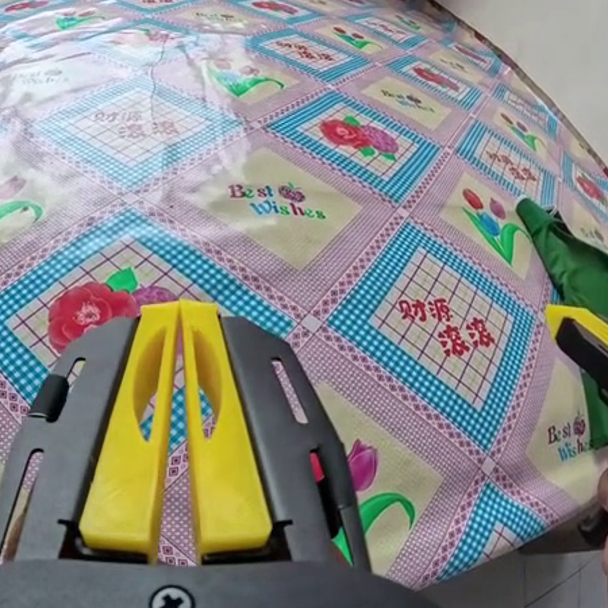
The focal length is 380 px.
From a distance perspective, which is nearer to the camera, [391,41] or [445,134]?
[445,134]

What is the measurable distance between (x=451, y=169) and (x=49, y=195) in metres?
0.722

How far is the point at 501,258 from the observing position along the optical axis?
634 mm

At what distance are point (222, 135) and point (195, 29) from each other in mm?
521

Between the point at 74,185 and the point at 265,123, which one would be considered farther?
the point at 265,123

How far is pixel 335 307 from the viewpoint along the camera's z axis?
468mm

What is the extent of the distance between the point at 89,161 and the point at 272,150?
0.290m

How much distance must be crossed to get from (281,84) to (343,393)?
648 mm

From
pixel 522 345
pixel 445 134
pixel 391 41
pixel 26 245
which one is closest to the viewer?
pixel 26 245

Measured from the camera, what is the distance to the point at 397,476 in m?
0.392

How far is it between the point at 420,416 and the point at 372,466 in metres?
0.087

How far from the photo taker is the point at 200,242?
455mm

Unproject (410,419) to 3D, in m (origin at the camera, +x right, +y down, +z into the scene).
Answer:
(0.126, 0.128, 0.428)

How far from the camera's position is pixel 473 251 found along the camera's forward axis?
616 mm

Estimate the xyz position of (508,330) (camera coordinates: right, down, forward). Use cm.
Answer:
(31.2, 3.6, 55.0)

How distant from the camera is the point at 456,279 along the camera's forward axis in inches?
22.25

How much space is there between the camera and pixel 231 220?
0.489 metres

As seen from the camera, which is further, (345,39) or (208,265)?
(345,39)

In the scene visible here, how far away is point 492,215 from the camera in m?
0.689

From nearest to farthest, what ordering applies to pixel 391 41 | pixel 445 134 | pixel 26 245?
pixel 26 245, pixel 445 134, pixel 391 41

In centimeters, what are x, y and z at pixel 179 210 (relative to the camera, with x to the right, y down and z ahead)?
(-16.0, -12.6, 47.4)

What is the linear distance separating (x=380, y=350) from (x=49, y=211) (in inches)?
18.06

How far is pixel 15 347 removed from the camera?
1.032ft
